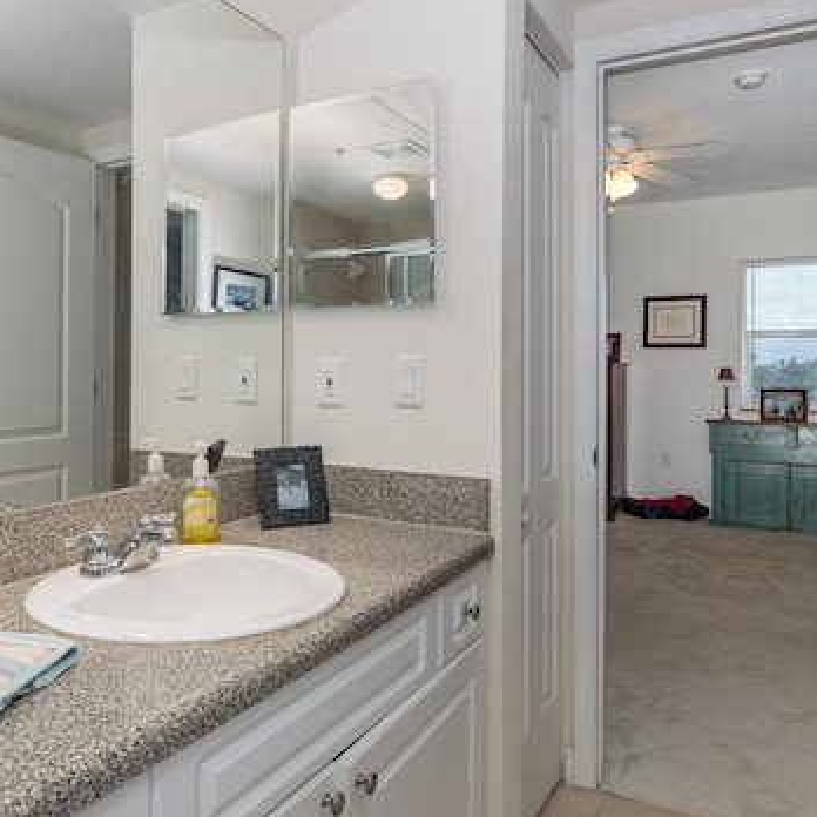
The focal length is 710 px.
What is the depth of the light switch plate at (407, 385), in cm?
169.3
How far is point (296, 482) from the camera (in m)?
1.671
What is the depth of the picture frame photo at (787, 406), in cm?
523.4
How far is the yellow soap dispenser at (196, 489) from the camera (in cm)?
148.1
